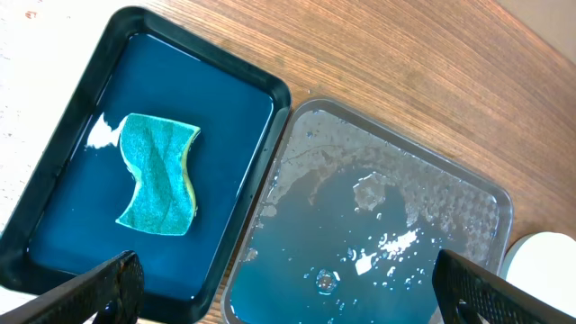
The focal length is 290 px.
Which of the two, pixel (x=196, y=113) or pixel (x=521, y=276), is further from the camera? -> pixel (x=521, y=276)
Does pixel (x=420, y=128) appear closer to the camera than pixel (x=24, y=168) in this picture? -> no
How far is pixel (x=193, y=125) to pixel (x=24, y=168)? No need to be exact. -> about 16 cm
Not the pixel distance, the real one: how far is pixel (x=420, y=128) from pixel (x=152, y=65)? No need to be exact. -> about 36 cm
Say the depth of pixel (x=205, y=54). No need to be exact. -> about 31 cm
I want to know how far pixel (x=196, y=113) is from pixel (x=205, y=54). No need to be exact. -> about 6 cm
